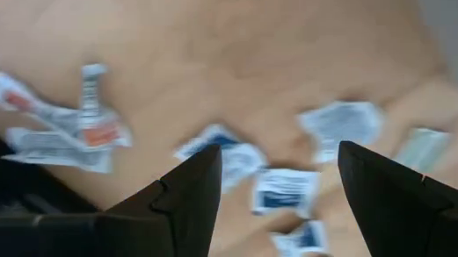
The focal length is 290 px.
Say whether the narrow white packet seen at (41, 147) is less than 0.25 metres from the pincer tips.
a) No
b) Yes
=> b
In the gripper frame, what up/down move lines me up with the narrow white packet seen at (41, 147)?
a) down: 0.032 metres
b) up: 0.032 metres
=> a
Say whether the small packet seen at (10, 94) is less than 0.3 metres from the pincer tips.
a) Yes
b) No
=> a
